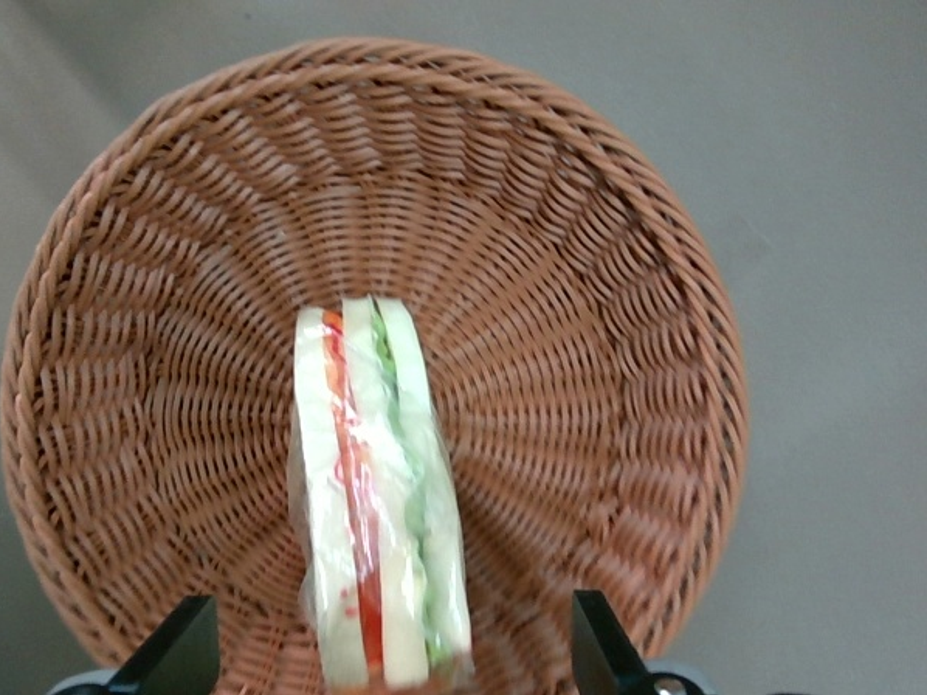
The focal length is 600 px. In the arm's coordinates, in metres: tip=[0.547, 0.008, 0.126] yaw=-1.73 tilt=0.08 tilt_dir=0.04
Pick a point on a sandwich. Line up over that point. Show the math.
Sandwich: at (377, 506)
Spot straight below the gripper: (398, 539)
Offset right in the image ≈ -0.007 m
Offset up in the image ≈ 0.008 m
Image right, in the arm's axes = (cos(yaw), sin(yaw)) = (cos(-1.73), sin(-1.73)) = (-0.159, -0.987)
Image up, in the arm's axes = (-sin(yaw), cos(yaw)) = (0.987, -0.159)
Move = offset right × image right + offset up × image up = -0.007 × (-0.159, -0.987) + 0.008 × (0.987, -0.159) = (0.009, 0.006) m
New position = tip + move = (0.547, 0.008) + (0.009, 0.006) = (0.556, 0.014) m
Distance to move = √(0.009² + 0.006²) = 0.011 m
Lined up before the move (within 0.02 m)? 0.011 < 0.02, so yes
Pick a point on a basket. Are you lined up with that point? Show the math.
Basket: at (586, 233)
Spot straight below the gripper: (398, 539)
Offset right in the image ≈ 0.076 m
Offset up in the image ≈ 0.105 m
Image right, in the arm's axes = (cos(yaw), sin(yaw)) = (cos(-1.73), sin(-1.73)) = (-0.159, -0.987)
Image up, in the arm's axes = (-sin(yaw), cos(yaw)) = (0.987, -0.159)
Move = offset right × image right + offset up × image up = 0.076 × (-0.159, -0.987) + 0.105 × (0.987, -0.159) = (0.092, -0.092) m
New position = tip + move = (0.547, 0.008) + (0.092, -0.092) = (0.639, -0.084) m
Distance to move = √(0.092² + (-0.092)²) = 0.130 m
Lined up (within 0.02 m)? 0.130 ≥ 0.02, so no
